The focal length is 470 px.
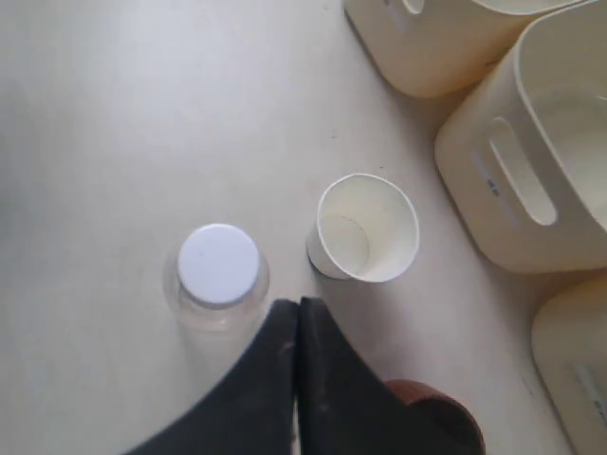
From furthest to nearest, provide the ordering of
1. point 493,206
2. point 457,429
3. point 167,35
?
1. point 167,35
2. point 493,206
3. point 457,429

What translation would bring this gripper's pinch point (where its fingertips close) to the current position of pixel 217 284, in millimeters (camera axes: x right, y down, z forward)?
(-39, 4, 98)

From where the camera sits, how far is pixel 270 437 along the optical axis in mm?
62

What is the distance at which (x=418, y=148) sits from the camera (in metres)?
0.438

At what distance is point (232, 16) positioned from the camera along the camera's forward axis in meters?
0.443

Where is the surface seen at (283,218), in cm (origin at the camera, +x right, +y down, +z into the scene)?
(-1.6, 0.9, 39.5)

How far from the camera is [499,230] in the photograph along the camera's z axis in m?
0.375

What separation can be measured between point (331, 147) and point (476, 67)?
0.135 metres

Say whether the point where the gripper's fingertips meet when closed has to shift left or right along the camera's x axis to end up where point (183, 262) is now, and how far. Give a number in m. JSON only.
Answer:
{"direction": "left", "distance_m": 0.055}

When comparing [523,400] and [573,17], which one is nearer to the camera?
[573,17]

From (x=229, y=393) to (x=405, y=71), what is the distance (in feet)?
1.262

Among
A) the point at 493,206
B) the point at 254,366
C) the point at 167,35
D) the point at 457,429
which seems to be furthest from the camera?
the point at 167,35

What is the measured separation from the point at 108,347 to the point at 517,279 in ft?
1.121

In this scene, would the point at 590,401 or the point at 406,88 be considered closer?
the point at 590,401

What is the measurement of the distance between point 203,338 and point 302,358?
282mm

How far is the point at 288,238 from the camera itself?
0.391m

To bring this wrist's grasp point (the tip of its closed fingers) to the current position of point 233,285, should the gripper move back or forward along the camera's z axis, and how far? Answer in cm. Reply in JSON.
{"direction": "forward", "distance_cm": 9.9}

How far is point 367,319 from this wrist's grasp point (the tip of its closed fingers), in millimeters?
275

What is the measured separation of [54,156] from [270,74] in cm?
19.6

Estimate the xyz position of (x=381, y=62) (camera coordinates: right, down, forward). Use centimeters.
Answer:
(7.4, -13.6, 43.8)

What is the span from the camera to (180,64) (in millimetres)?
418

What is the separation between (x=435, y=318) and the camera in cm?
39.3

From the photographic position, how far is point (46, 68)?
39.6 centimetres

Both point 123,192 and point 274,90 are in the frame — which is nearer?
point 123,192

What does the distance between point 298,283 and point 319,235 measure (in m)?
0.079

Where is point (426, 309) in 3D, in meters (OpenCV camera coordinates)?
(0.104, 0.086, 0.395)

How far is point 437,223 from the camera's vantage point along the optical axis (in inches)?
16.52
